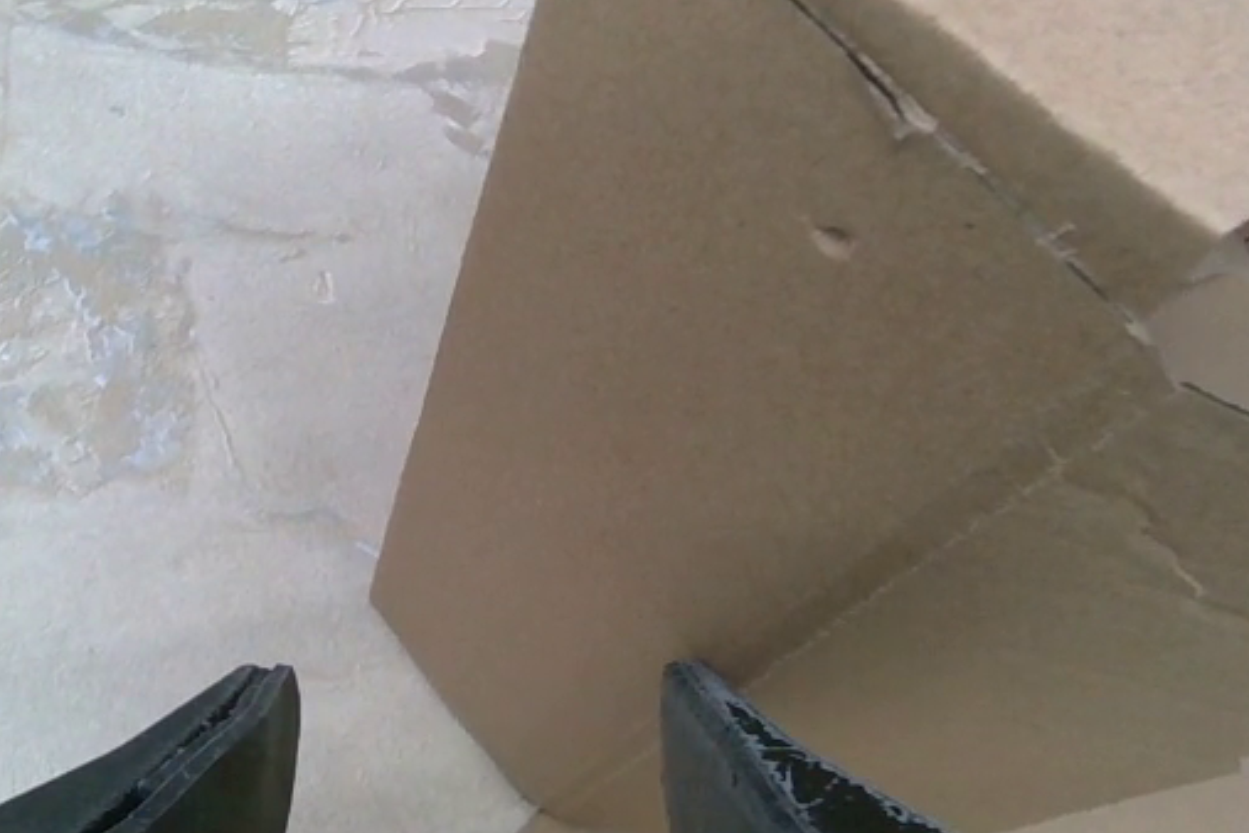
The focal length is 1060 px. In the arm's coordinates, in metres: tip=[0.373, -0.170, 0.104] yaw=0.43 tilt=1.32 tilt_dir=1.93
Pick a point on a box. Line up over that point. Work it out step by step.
Box: pixel (895, 437)
Spot straight below the gripper: (378, 813)
Gap right in the image ≈ 0.026 m
Gap up in the image ≈ 0.007 m
Image right, in the arm's axes = (cos(yaw), sin(yaw)) = (cos(0.43), sin(0.43)) = (0.909, 0.417)
Image up, in the arm's axes = (-sin(yaw), cos(yaw)) = (-0.417, 0.909)
Move = gap right * image right + gap up * image up = 0.026 * (0.909, 0.417) + 0.007 * (-0.417, 0.909) = (0.021, 0.017) m
New position = tip + move = (0.373, -0.170) + (0.021, 0.017) = (0.394, -0.153) m
Distance to move = sqrt(0.021^2 + 0.017^2) = 0.027 m
Lined up before moving (within 0.02 m)? 0.027 >= 0.02, so no
